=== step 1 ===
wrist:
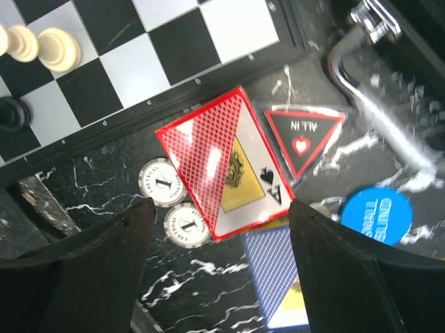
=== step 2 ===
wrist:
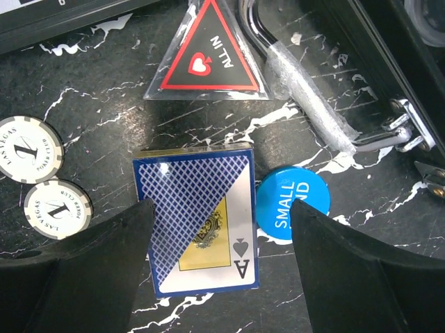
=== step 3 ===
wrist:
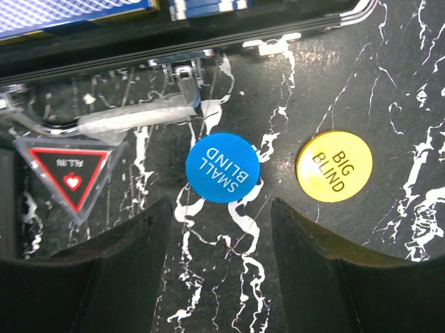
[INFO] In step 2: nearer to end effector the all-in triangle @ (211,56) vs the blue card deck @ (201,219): The blue card deck.
